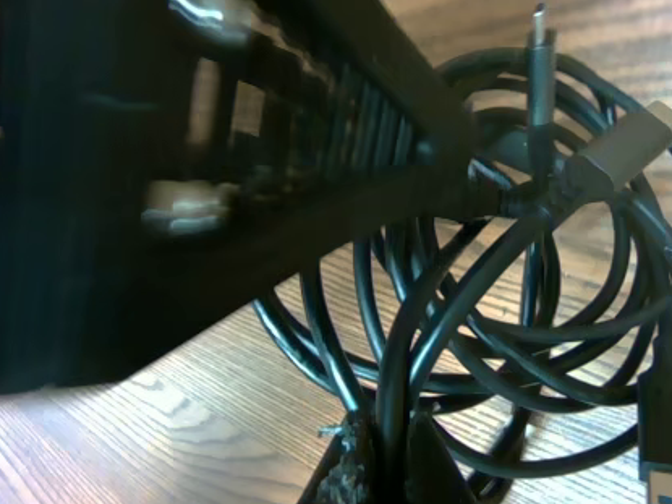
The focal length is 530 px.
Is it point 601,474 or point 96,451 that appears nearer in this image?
point 601,474

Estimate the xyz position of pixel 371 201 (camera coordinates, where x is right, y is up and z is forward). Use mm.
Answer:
(6, 8, 84)

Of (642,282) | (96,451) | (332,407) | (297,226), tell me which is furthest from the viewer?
(96,451)

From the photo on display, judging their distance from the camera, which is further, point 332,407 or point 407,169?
point 332,407

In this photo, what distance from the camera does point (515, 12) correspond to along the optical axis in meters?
0.22

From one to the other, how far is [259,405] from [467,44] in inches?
9.66

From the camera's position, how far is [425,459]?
72 millimetres

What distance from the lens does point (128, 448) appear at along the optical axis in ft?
1.48

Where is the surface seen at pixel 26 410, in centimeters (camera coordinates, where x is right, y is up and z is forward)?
(-31.6, -16.3, 58.3)

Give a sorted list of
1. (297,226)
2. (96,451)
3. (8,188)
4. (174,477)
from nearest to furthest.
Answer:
1. (8,188)
2. (297,226)
3. (174,477)
4. (96,451)

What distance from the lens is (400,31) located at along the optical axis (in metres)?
0.08

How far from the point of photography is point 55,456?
0.54m

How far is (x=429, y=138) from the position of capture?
0.09m

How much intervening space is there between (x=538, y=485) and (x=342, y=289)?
0.452 ft

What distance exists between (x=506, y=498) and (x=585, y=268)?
11.0 cm

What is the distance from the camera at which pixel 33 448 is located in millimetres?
574

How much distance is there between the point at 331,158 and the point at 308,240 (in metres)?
0.02

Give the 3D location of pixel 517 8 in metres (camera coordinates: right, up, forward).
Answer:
(0.080, 0.108, 0.222)

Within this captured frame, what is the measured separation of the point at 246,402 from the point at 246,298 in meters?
0.30

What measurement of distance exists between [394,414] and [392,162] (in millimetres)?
42

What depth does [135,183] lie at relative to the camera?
0.06m

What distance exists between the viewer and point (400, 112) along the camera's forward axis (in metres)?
0.08

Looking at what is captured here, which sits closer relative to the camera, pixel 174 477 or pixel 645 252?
pixel 645 252
